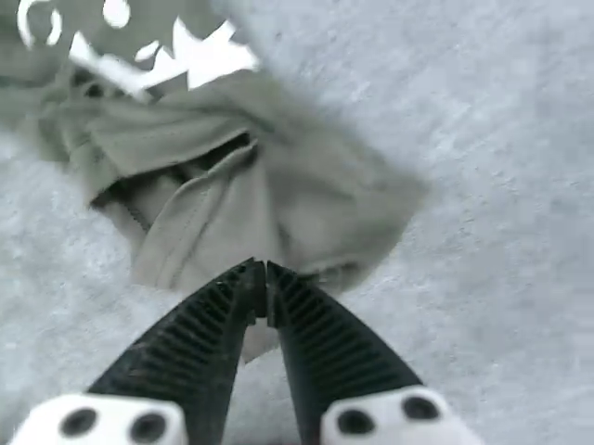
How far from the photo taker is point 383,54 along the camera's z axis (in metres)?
0.192

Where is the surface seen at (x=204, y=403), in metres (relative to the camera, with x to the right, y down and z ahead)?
(-0.017, 0.036, 0.082)

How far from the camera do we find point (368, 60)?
192 millimetres

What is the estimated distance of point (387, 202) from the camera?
217 millimetres

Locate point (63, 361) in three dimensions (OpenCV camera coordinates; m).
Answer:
(-0.127, 0.081, 0.236)

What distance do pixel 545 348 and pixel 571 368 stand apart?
3.2cm

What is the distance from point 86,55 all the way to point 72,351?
0.158 meters

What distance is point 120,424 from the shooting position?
0.072 m

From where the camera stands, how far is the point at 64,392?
24.4cm

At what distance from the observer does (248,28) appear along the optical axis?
0.184m

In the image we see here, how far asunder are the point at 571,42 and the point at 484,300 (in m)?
0.141

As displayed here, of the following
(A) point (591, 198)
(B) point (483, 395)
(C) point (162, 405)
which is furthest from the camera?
(B) point (483, 395)

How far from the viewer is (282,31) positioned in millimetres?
185

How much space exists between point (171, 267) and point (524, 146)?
18.5 cm

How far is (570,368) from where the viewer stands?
10.99 inches

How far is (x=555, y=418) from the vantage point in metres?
0.297

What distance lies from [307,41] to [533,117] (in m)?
0.117

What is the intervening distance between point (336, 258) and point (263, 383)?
9.2cm

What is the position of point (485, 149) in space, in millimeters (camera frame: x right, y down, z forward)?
(97, -33, 212)

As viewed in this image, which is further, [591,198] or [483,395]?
[483,395]

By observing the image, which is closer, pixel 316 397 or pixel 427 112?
pixel 316 397

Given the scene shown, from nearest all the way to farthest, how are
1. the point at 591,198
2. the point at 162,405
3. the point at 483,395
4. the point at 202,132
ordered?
the point at 162,405 < the point at 202,132 < the point at 591,198 < the point at 483,395

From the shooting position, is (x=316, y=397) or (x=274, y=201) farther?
(x=274, y=201)
